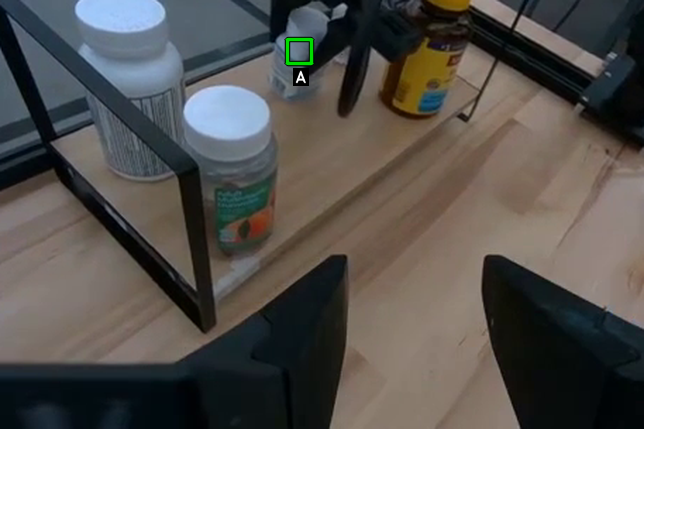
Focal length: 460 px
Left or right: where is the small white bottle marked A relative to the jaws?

left

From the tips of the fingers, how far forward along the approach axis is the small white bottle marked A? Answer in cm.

33.8

